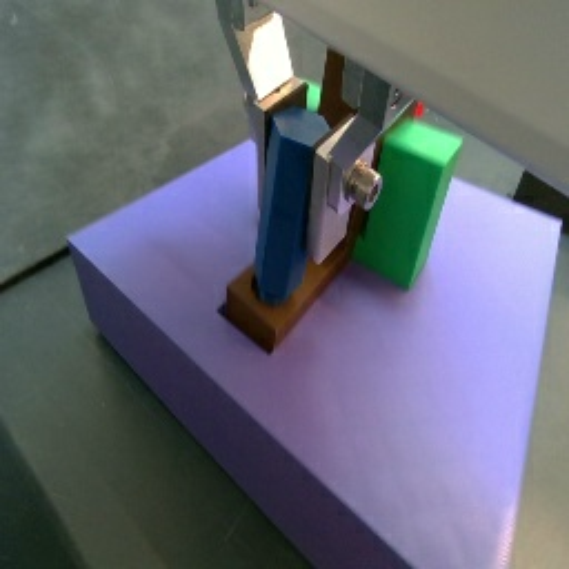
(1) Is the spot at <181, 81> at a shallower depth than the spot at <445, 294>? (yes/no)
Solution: No
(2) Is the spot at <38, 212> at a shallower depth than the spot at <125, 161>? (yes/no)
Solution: Yes
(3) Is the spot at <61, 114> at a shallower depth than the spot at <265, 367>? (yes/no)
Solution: No
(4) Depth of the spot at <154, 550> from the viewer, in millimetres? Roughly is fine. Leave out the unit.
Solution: 152
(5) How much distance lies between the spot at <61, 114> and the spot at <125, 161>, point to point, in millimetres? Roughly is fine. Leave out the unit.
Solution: 55
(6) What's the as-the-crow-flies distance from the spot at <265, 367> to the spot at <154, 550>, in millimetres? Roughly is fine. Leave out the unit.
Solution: 79
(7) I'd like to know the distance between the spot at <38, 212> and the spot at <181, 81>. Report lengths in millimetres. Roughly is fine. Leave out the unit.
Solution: 177
